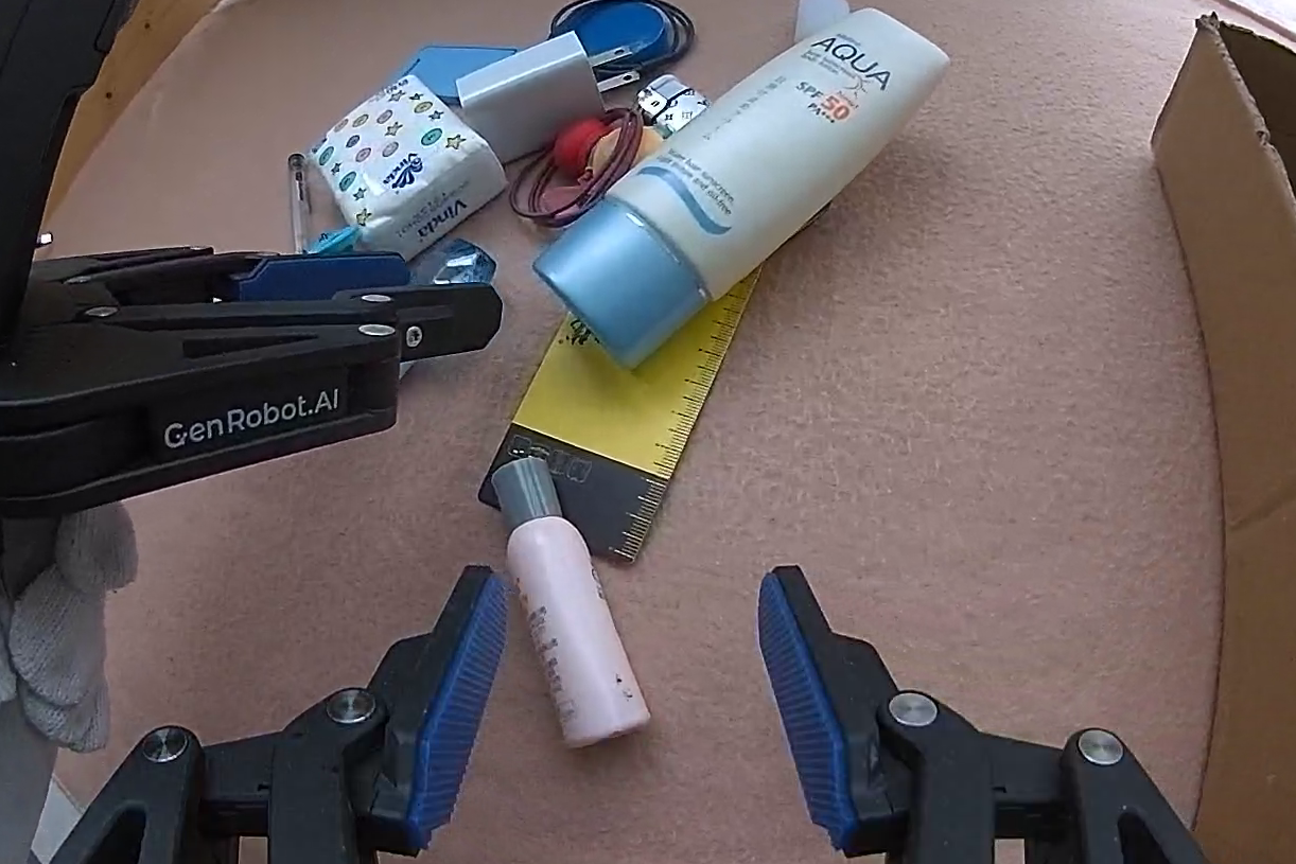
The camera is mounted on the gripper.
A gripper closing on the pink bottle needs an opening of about 18 mm.
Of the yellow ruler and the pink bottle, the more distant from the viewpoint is the yellow ruler.
